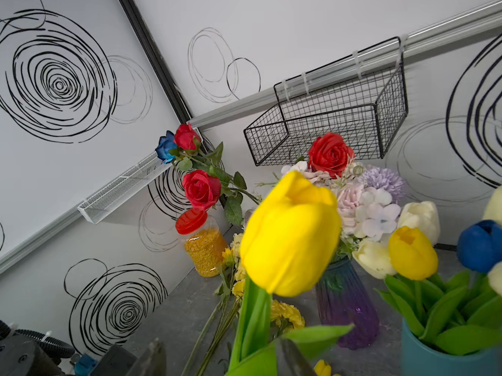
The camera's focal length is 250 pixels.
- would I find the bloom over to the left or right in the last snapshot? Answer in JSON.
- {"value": "right"}
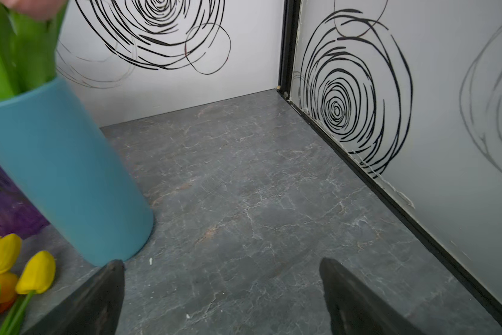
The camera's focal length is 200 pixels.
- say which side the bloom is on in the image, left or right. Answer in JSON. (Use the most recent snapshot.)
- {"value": "left"}
